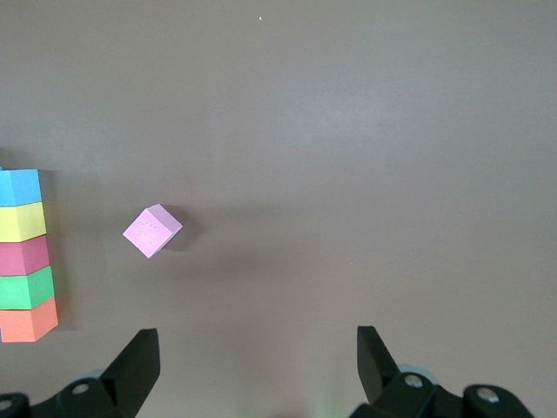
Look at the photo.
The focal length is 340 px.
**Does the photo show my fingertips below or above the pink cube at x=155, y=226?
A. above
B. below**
B.

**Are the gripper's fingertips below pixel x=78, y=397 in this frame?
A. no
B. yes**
A.

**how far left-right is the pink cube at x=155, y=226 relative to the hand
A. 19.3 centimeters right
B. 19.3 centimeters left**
B.

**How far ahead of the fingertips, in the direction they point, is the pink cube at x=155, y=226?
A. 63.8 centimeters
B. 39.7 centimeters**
B.

